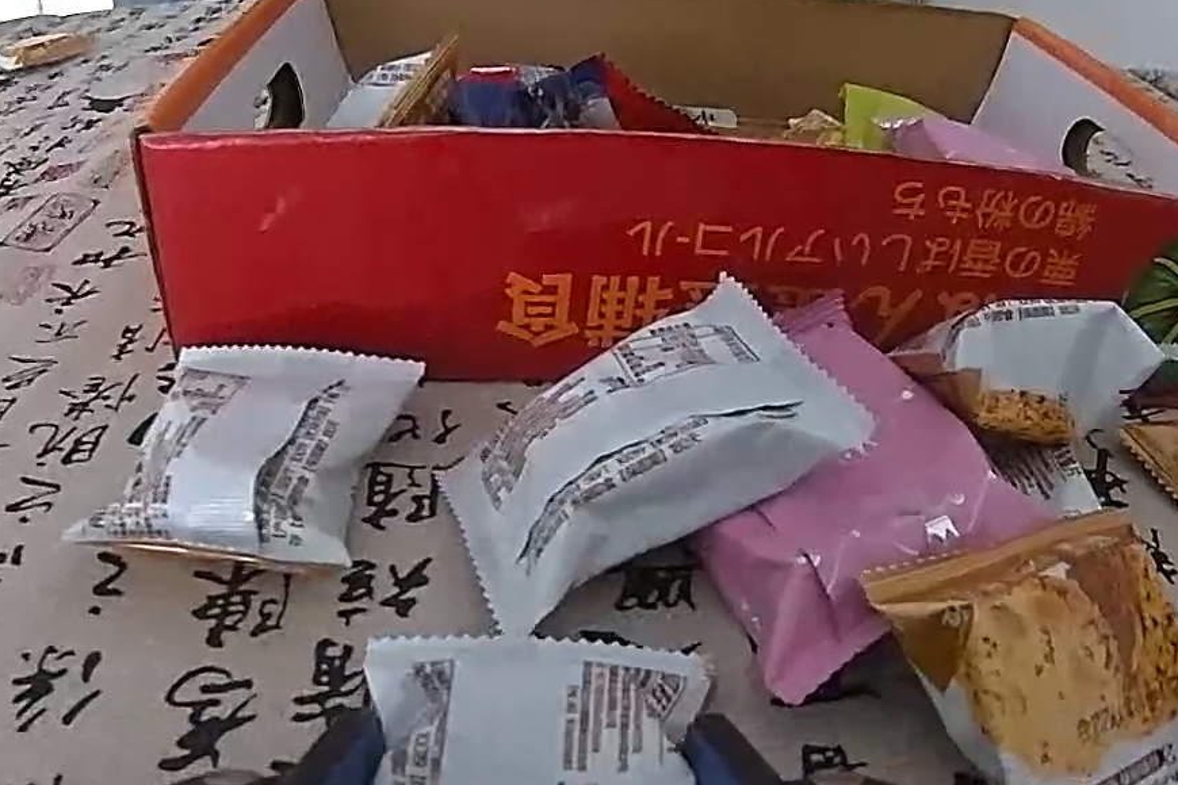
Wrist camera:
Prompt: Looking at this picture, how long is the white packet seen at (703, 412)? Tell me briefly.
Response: Best guess, 7.7 cm.

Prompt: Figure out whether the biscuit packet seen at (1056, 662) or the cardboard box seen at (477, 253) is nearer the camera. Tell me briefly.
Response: The biscuit packet is in front.

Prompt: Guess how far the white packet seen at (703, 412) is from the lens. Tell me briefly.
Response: Depth: 18.7 cm.

